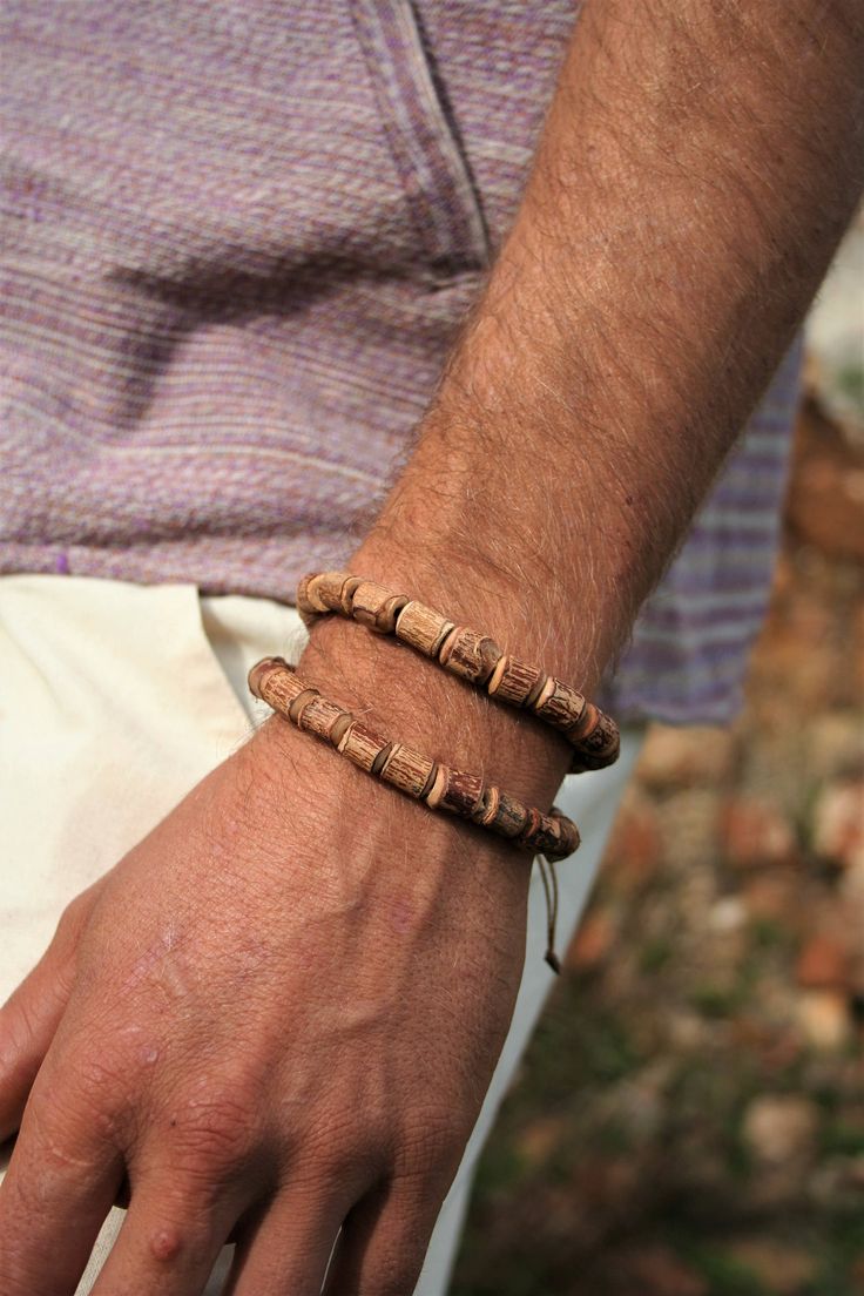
Work out how far the cord tassel is from the camera's viewpoint. (Unit: cm) -> 37.9
